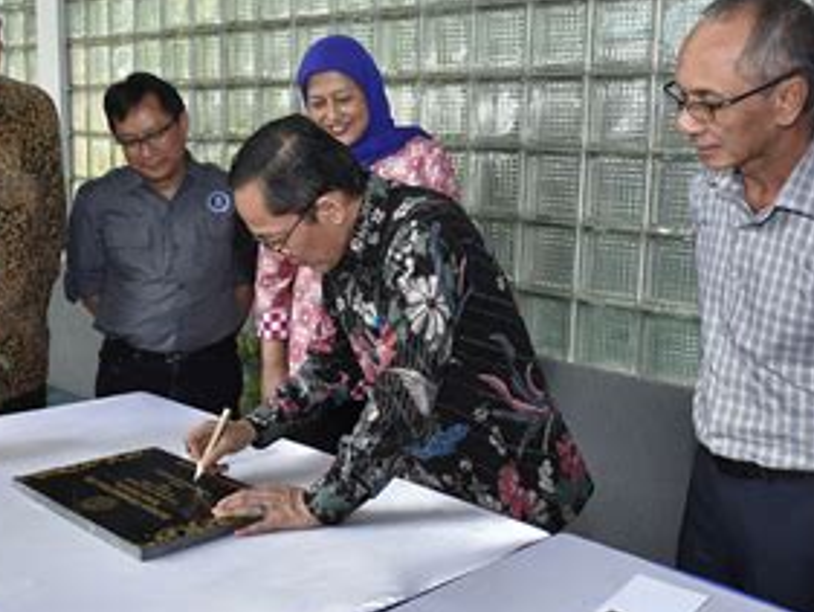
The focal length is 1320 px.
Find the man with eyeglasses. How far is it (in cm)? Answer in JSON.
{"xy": [798, 320], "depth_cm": 187.0}
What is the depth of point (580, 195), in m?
2.758
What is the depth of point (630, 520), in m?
2.771
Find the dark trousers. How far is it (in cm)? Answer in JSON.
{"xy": [792, 535], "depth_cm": 192.4}
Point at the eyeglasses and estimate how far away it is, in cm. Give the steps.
Position in the image: (716, 102)
Endpoints: (676, 105), (798, 73)
Apparent size = √((798 - 676)² + (105 - 73)²) = 126 px
Physical size ≈ 17.8 cm
Distance = focal length × physical size / apparent size = 1320 × 17.8 / 126 = 186.5 cm
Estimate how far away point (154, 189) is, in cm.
284.9
